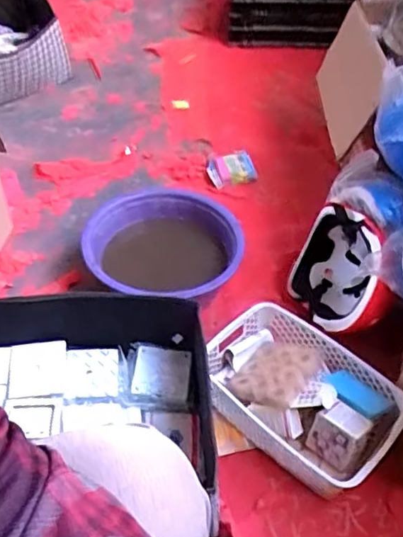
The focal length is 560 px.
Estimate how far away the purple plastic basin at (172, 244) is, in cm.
109.0
